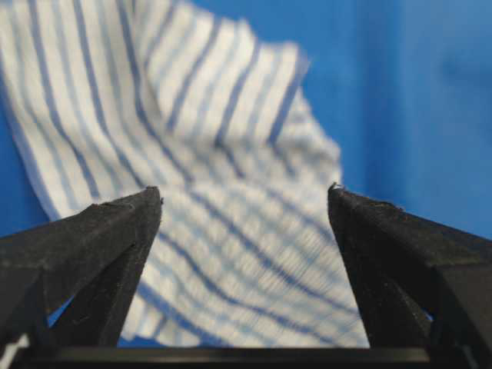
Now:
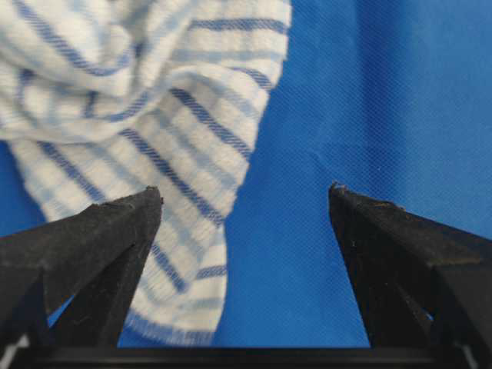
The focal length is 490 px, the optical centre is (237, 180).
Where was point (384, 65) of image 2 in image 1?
hidden
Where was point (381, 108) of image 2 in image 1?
hidden
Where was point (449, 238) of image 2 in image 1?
on the gripper
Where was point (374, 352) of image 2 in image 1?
on the gripper
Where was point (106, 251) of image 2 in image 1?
on the gripper
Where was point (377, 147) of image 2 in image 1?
hidden
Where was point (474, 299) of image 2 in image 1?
on the gripper
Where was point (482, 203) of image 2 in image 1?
out of view
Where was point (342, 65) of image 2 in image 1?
hidden
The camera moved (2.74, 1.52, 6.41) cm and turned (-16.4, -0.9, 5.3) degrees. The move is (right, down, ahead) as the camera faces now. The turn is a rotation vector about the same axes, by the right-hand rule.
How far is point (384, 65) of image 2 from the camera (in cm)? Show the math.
Match in image 1: hidden, so can't triangulate
Depth ≈ 21.7 cm
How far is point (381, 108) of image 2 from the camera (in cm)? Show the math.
Match in image 1: hidden, so can't triangulate
Depth ≈ 21.6 cm
